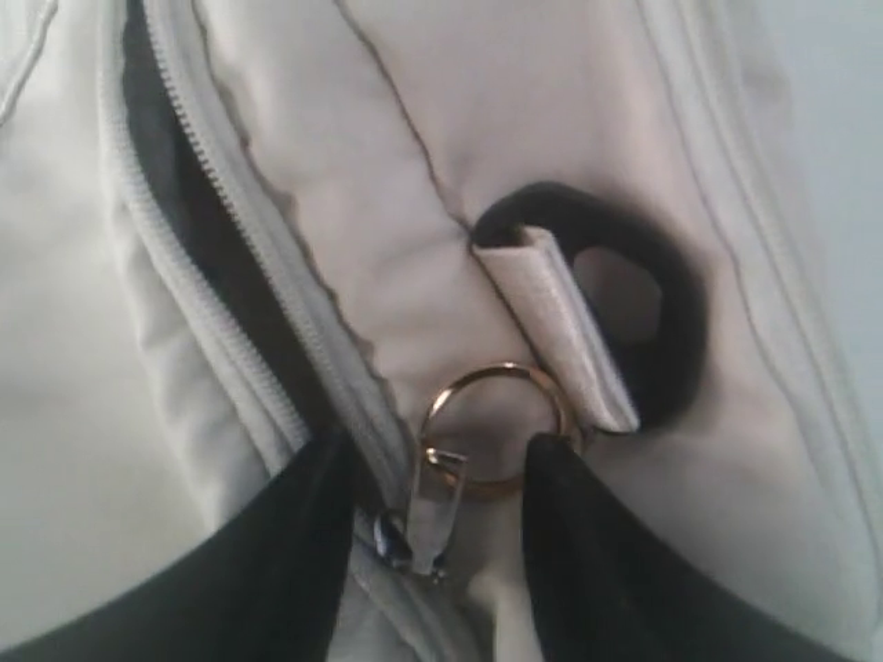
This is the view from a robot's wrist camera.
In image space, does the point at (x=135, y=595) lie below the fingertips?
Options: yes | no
yes
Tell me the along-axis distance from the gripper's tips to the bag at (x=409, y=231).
0.011 m
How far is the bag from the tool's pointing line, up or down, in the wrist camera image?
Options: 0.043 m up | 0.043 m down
0.043 m up
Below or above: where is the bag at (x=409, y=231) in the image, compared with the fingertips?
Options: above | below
above
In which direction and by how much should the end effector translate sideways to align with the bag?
0.005 m to the left
